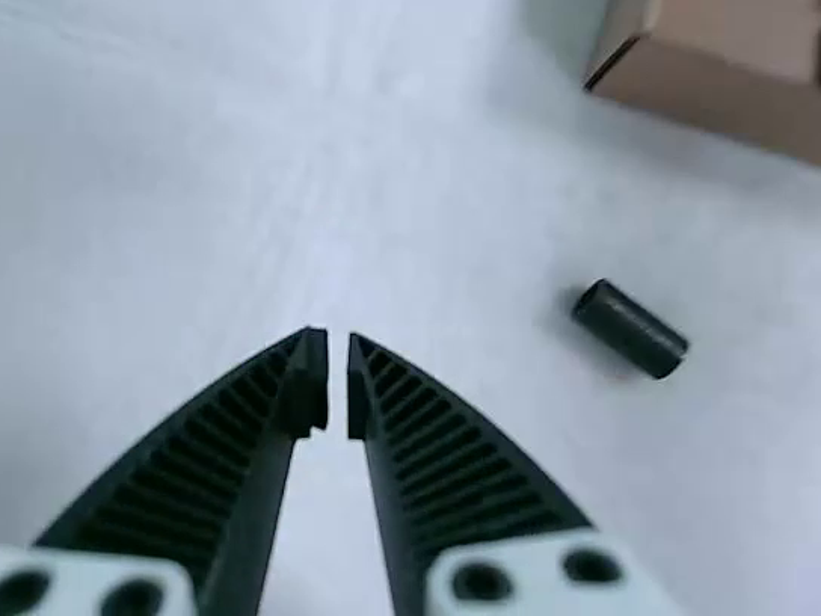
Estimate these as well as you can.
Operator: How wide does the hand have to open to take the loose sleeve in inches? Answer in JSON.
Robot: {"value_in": 0.7}
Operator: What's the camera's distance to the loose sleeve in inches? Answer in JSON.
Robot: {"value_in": 8.7}
